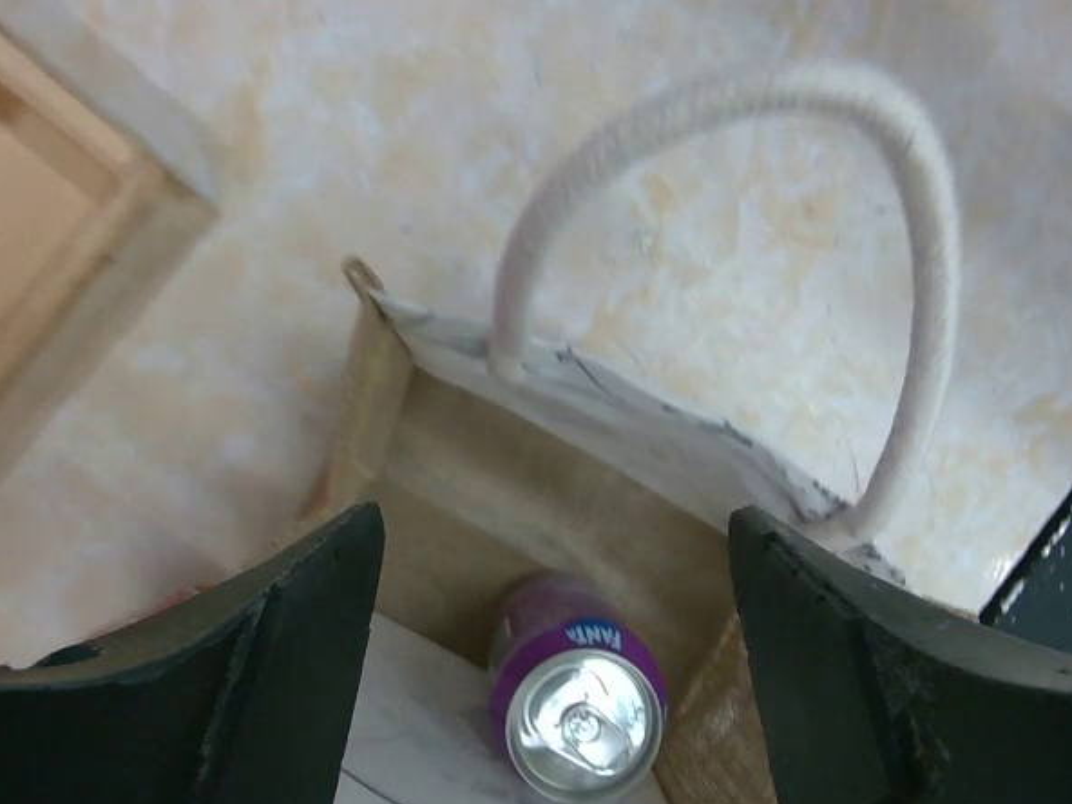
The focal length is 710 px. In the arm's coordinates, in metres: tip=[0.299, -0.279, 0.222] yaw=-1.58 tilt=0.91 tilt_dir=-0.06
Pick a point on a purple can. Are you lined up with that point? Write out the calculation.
Purple can: at (582, 692)
Where the gripper would land if it went straight down: (538, 491)
Error right in the image ~ 0.013 m
Error up in the image ~ -0.065 m
Image right, in the arm's axes = (cos(yaw), sin(yaw)) = (cos(-1.58), sin(-1.58)) = (-0.009, -1.000)
Image up, in the arm's axes = (-sin(yaw), cos(yaw)) = (1.000, -0.009)
Move = error right * image right + error up * image up = 0.013 * (-0.009, -1.000) + (-0.065) * (1.000, -0.009) = (-0.065, -0.012) m
Goal = tip + move = (0.299, -0.279) + (-0.065, -0.012) = (0.234, -0.291) m
Length of the move = sqrt((-0.065)**2 + (-0.012)**2) = 0.066 m
Lined up (within 0.02 m)? 0.066 >= 0.02, so no
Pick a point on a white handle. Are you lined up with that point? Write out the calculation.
White handle: at (859, 95)
Where the gripper would land if it went straight down: (538, 491)
Error right in the image ~ 0.054 m
Error up in the image ~ 0.080 m
Image right, in the arm's axes = (cos(yaw), sin(yaw)) = (cos(-1.58), sin(-1.58)) = (-0.009, -1.000)
Image up, in the arm's axes = (-sin(yaw), cos(yaw)) = (1.000, -0.009)
Move = error right * image right + error up * image up = 0.054 * (-0.009, -1.000) + 0.080 * (1.000, -0.009) = (0.080, -0.055) m
Goal = tip + move = (0.299, -0.279) + (0.080, -0.055) = (0.379, -0.334) m
Length of the move = sqrt(0.080**2 + (-0.055)**2) = 0.097 m
Lined up (within 0.02 m)? 0.097 >= 0.02, so no
